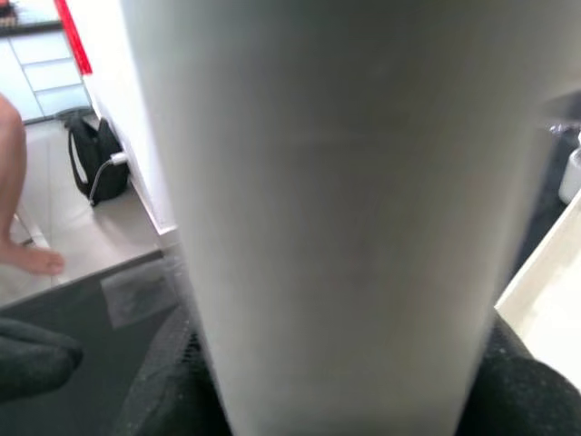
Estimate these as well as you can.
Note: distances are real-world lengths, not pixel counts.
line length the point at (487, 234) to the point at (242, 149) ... 3.7 cm
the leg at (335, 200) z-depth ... 5.1 cm
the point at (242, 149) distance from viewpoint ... 5.0 cm
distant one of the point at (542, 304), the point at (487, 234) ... the point at (542, 304)
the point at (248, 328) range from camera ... 6.3 cm
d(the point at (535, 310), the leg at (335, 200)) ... 22.7 cm
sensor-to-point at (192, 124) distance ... 5.1 cm
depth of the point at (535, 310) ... 22.0 cm
